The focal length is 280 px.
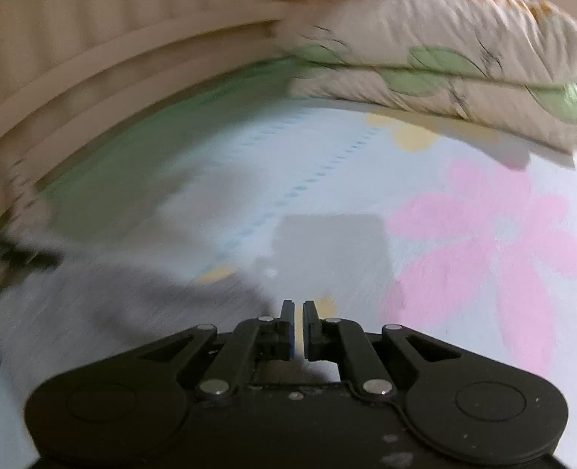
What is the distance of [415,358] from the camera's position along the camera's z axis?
0.064 m

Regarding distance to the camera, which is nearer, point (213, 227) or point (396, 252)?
point (396, 252)

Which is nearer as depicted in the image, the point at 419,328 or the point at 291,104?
the point at 419,328

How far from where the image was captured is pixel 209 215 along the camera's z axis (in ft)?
1.130

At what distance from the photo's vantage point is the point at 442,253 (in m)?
0.243

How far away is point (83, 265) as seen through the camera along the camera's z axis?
32.7 centimetres

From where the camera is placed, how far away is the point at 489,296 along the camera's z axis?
200 millimetres

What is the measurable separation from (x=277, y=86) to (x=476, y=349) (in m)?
0.732

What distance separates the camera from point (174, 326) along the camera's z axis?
23.1cm

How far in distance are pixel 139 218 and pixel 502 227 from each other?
0.484m

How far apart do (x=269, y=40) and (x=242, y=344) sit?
3.343 feet

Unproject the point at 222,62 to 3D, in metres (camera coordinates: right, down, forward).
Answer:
(-0.206, -0.531, 0.720)

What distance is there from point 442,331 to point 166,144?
0.596 m

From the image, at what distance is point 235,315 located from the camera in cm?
23.5

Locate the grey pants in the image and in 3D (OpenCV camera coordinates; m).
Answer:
(103, 301), at (-0.216, 0.075, 0.266)

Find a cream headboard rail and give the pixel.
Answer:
(103,88)

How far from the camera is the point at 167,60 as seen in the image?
0.624 metres

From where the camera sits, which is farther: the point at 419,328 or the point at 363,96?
the point at 363,96

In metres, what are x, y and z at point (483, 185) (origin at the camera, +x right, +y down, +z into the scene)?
(0.255, -0.067, 0.296)
